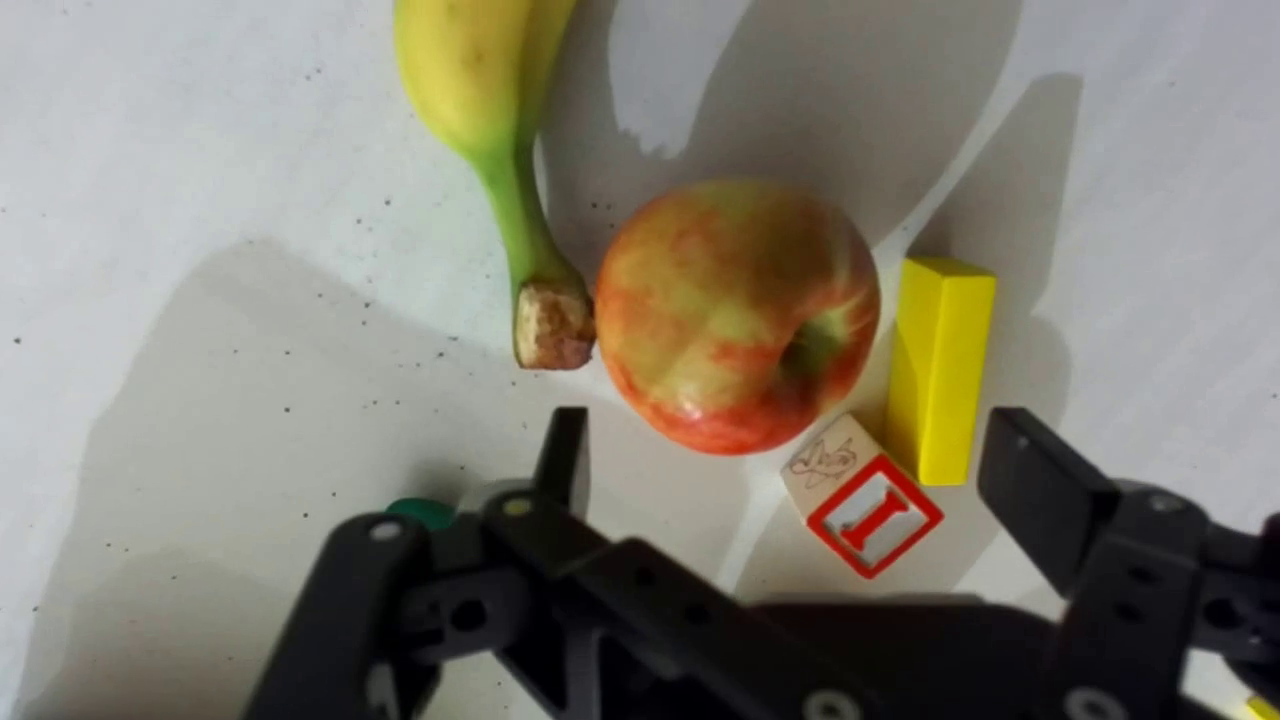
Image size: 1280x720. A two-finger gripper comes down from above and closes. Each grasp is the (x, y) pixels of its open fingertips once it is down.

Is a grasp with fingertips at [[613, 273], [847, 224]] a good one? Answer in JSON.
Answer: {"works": false, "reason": "slips"}

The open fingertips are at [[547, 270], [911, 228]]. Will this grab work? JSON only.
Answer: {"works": true}

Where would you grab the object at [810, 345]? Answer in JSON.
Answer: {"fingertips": [[594, 412], [887, 196]]}

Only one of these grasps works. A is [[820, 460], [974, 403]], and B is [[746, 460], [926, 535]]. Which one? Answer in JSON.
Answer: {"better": "B", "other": "finger_hits_object"}

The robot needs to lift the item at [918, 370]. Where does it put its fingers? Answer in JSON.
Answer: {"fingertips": [[837, 378], [978, 442]]}

